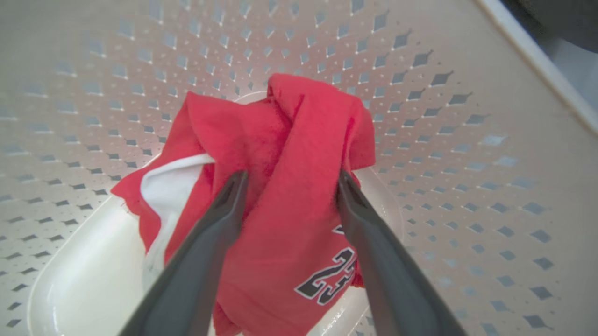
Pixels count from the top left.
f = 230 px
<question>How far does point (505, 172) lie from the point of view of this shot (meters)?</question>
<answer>0.099 m</answer>
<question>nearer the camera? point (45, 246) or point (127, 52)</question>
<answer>Point (127, 52)</answer>
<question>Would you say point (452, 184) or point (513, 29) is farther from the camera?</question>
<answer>Point (452, 184)</answer>
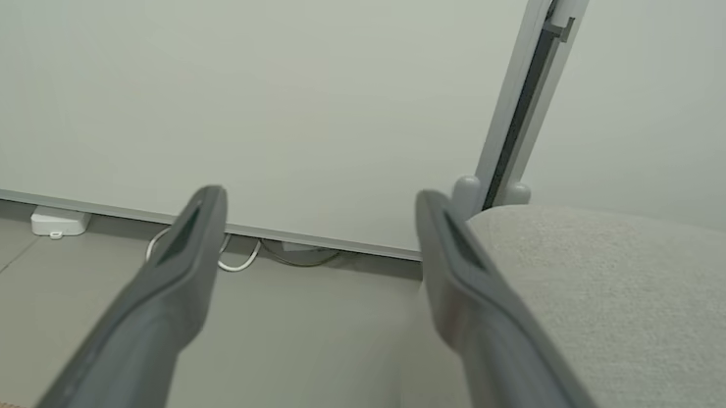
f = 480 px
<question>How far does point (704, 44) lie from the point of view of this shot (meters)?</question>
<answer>0.658 m</answer>
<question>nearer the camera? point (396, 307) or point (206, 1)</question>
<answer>Point (206, 1)</answer>
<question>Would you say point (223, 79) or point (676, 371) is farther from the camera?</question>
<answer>Point (223, 79)</answer>
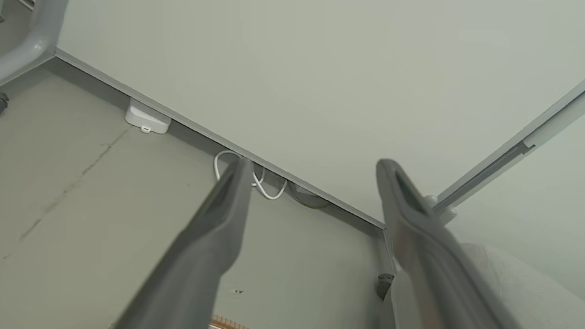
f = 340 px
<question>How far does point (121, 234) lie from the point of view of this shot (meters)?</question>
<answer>0.611 m</answer>
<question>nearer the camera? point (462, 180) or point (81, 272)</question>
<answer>Point (81, 272)</answer>
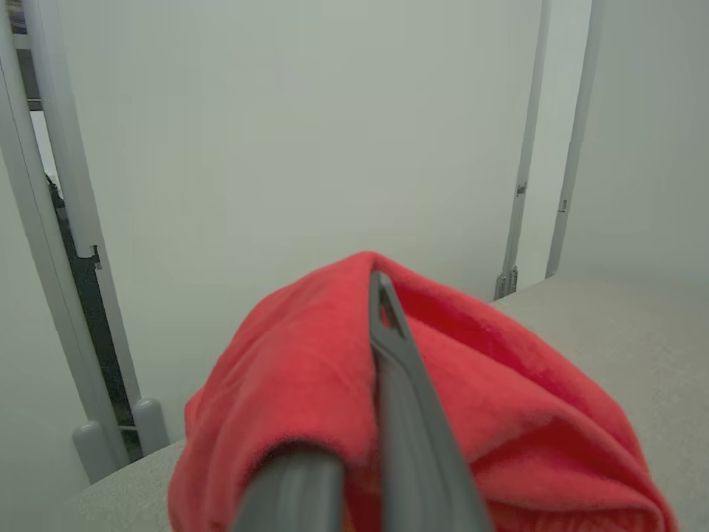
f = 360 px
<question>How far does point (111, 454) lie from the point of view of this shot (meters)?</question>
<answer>0.560 m</answer>
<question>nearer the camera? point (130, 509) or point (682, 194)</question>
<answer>Point (130, 509)</answer>
